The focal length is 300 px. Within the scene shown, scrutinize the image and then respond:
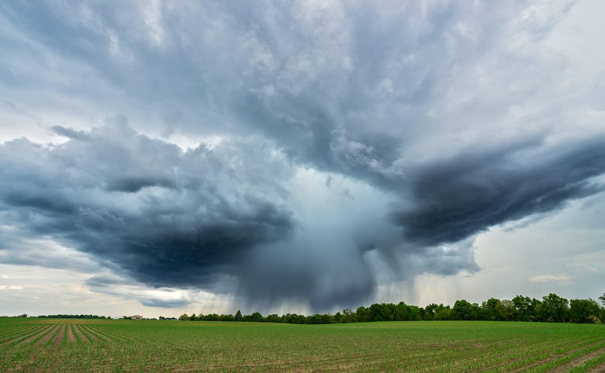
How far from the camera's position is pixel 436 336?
63031 millimetres

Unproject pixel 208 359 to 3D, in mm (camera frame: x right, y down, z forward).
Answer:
(-11063, 20317, 35219)

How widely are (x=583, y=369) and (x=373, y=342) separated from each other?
33.4 meters

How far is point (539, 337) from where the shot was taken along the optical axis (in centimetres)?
5322

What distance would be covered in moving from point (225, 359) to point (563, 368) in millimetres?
33272

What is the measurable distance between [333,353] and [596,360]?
26.9m

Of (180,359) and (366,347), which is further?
(366,347)

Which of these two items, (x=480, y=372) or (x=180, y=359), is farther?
(x=180, y=359)

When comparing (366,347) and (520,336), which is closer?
(366,347)

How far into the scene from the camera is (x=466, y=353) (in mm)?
36750

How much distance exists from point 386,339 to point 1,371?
56243 mm

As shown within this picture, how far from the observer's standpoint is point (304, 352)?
40781 millimetres

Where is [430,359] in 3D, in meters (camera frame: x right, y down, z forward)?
(13.93, 18.88, 32.62)

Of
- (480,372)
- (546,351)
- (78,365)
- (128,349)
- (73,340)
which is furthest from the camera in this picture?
(73,340)

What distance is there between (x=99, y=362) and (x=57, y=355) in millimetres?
9496

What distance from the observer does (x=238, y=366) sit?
30234 millimetres

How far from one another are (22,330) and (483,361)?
101727mm

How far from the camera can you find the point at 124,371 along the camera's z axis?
27.7 meters

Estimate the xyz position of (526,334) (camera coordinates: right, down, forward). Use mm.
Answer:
(45785, 30335, 61156)

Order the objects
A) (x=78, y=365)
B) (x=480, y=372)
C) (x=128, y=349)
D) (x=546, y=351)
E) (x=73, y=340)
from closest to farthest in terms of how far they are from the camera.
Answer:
(x=480, y=372) < (x=78, y=365) < (x=546, y=351) < (x=128, y=349) < (x=73, y=340)

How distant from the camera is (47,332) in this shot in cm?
7194

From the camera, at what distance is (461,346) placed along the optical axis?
45000 mm

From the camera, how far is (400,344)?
49.1 metres
